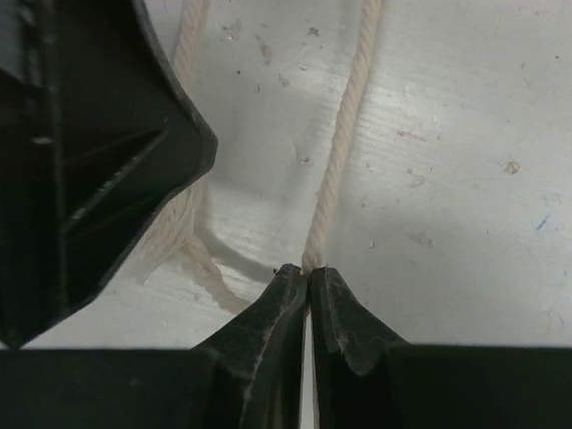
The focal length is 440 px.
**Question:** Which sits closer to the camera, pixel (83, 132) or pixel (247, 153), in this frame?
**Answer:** Pixel (83, 132) is nearer the lens.

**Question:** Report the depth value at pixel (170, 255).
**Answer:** About 7.4 inches from the camera.

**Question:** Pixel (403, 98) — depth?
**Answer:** Close to 6.6 inches.

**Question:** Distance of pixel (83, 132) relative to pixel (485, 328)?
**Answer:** Around 6.2 inches.

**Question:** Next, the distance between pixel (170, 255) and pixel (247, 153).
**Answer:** Looks like 2.1 inches.

